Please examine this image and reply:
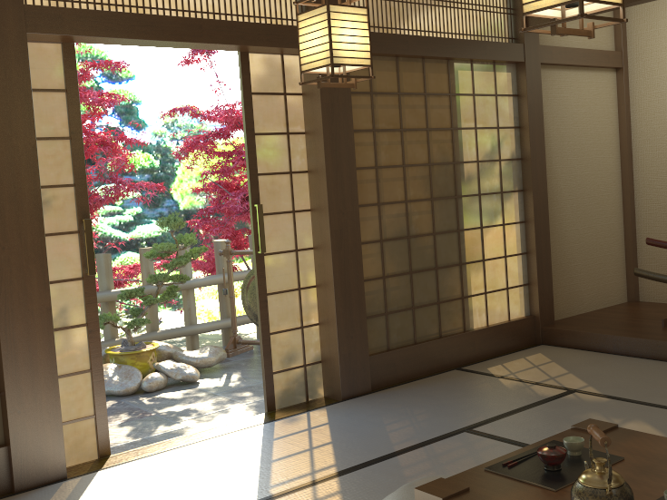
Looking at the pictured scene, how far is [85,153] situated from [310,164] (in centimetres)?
341

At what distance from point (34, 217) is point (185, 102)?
24.7 ft

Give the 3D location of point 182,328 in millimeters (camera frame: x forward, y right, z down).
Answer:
(7449, -1394, 730)

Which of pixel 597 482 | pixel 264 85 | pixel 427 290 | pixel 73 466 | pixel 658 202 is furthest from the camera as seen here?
pixel 658 202

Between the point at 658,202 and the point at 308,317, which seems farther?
the point at 658,202

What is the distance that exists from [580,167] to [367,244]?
8.02 feet

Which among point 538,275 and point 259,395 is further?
point 538,275

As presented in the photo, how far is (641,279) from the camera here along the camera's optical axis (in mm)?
7265

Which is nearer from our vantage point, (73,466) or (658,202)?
(73,466)

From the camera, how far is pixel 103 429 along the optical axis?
14.4 feet

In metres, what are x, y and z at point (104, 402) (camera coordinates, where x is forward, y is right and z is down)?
(4.39, -1.24, 0.83)

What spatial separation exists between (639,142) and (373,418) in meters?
3.96

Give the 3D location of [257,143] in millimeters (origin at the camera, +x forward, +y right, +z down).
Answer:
(4969, -473, -658)

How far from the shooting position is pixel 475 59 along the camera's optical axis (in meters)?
5.92

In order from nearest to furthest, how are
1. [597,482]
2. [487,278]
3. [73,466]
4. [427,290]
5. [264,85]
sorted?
[597,482]
[73,466]
[264,85]
[427,290]
[487,278]

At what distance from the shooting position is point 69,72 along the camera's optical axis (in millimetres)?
4216

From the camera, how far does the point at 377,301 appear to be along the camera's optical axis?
215 inches

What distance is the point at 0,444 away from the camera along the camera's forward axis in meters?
3.95

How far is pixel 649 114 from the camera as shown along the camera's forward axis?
7028 mm

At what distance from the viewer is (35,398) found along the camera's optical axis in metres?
3.96

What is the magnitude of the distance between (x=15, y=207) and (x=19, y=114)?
0.45 meters

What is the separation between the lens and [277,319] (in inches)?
201

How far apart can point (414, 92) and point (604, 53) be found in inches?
88.6
